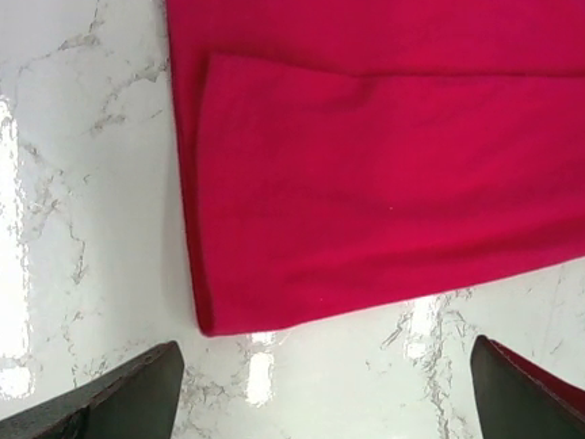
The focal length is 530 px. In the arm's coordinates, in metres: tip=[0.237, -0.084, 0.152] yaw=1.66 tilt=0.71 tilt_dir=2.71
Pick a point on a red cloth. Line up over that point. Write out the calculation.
Red cloth: pixel (405, 128)
Where the gripper would land: (221, 254)
Gap right in the picture ~ 0.105 m
Gap up in the picture ~ 0.061 m
Picture right, in the arm's axes = (cos(yaw), sin(yaw)) = (cos(1.66), sin(1.66)) = (-0.089, 0.996)
Picture up, in the arm's axes = (-sin(yaw), cos(yaw)) = (-0.996, -0.089)
Move = gap right * picture right + gap up * picture up = 0.105 * (-0.089, 0.996) + 0.061 * (-0.996, -0.089) = (-0.070, 0.099) m
New position = tip + move = (0.237, -0.084) + (-0.070, 0.099) = (0.167, 0.015) m
Length of the move = sqrt((-0.070)**2 + 0.099**2) = 0.121 m
Lined up already (within 0.02 m)? 0.121 >= 0.02, so no
